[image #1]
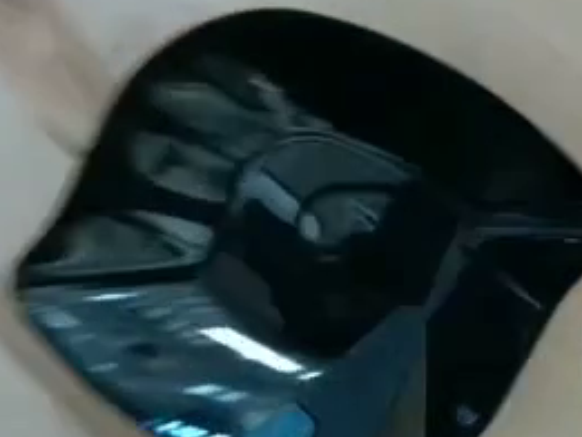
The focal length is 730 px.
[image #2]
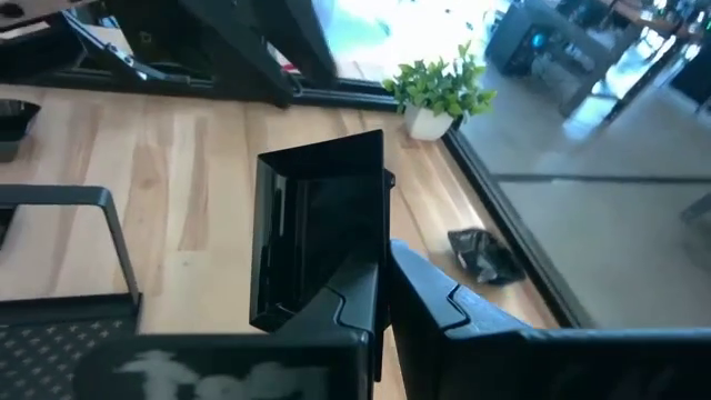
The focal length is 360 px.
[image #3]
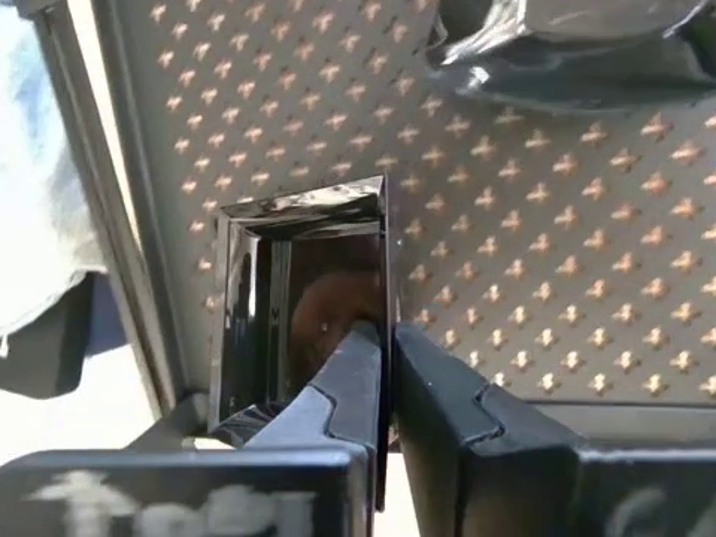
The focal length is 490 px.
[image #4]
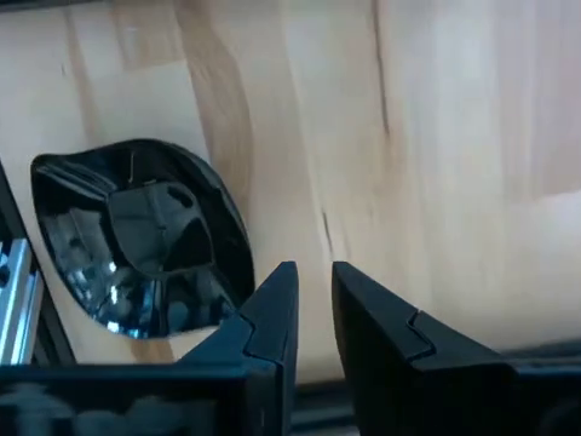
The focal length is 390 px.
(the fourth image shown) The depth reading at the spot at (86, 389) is 0.033 metres.
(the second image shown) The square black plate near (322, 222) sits 0.134 metres from the camera.
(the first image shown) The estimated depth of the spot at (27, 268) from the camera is 0.178 metres.
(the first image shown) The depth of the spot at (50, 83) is 0.176 metres.
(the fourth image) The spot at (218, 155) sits 0.180 metres from the camera.
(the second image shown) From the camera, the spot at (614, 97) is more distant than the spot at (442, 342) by 3.257 metres.
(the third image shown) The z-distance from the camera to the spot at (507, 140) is 0.151 metres.
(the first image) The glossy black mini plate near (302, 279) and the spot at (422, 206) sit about 0.030 metres from each other.
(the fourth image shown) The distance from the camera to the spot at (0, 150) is 0.178 metres.
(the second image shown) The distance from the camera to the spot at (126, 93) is 0.525 metres.
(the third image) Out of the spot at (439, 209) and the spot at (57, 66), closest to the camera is the spot at (439, 209).
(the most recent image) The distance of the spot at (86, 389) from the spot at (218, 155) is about 0.154 metres.
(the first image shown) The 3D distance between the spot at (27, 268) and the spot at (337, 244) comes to 0.072 metres.
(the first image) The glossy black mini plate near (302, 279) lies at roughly 0.156 metres from the camera.
